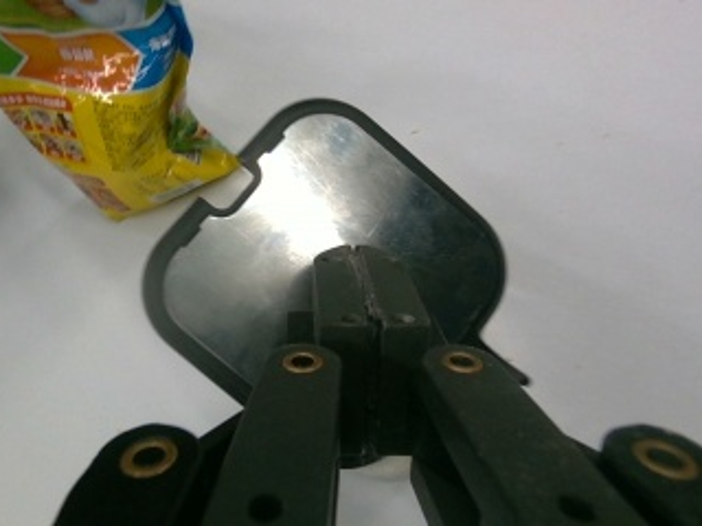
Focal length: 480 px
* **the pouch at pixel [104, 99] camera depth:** 8.6 inches
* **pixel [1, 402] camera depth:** 10.3 inches
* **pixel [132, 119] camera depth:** 8.8 inches
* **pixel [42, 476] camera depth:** 9.1 inches
